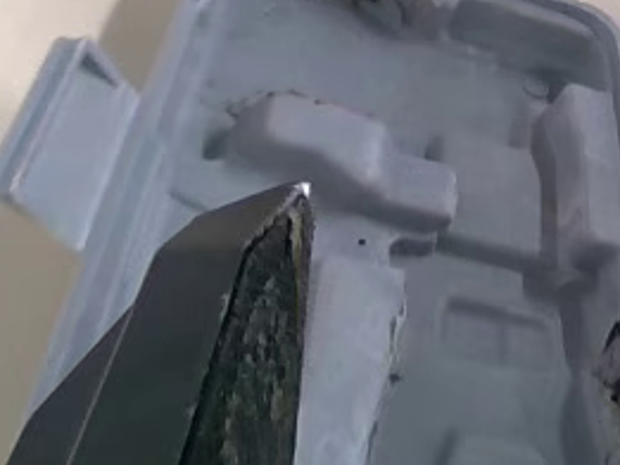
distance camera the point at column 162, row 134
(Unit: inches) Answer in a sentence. The range from the camera to the point at column 162, row 134 is 7.6 inches.
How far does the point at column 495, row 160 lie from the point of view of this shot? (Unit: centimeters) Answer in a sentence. The estimated depth of the point at column 495, row 160 from the camera is 21.7 centimeters.
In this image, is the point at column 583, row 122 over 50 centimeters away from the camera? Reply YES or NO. NO
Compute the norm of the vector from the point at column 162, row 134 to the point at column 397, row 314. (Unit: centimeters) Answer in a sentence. Measured point to point, the point at column 162, row 134 and the point at column 397, row 314 are 6.0 centimeters apart.
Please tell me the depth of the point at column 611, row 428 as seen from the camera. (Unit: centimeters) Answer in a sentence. The camera is separated from the point at column 611, row 428 by 18.0 centimeters.
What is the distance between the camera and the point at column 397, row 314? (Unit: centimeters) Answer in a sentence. The camera sees the point at column 397, row 314 at a depth of 18.6 centimeters.
